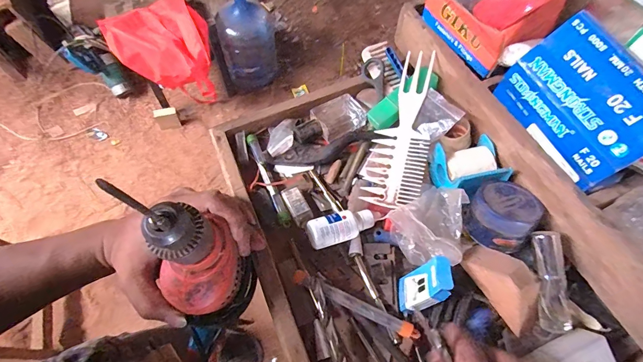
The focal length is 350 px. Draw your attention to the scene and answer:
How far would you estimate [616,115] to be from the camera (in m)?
0.282

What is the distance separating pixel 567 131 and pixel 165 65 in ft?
4.711

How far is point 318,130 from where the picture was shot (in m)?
0.445

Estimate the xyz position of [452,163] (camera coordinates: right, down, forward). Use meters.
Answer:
(0.139, -0.018, 0.373)

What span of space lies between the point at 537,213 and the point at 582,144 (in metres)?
0.077

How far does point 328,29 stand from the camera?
202.6 centimetres

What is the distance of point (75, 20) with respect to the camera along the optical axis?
172.3 centimetres

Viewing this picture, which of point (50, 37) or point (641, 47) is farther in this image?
point (50, 37)

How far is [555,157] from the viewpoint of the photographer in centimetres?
32.1

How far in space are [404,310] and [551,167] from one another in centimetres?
19.4

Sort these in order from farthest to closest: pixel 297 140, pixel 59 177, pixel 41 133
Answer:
pixel 41 133 → pixel 59 177 → pixel 297 140

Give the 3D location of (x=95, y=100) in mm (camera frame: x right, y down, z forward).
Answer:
(-1109, -397, 1732)

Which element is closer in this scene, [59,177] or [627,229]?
[627,229]

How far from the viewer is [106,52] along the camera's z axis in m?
1.574

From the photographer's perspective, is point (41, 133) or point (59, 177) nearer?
point (59, 177)

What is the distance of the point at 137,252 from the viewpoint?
0.318 m

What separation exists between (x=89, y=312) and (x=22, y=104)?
3.335 ft

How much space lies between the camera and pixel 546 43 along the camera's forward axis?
311mm

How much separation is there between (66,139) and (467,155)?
1781 mm

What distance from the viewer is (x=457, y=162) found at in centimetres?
37.5

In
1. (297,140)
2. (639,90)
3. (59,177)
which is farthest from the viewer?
(59,177)

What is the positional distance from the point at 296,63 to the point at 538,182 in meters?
1.860

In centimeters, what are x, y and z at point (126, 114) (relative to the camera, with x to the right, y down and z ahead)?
(-97.4, -33.1, 176.2)
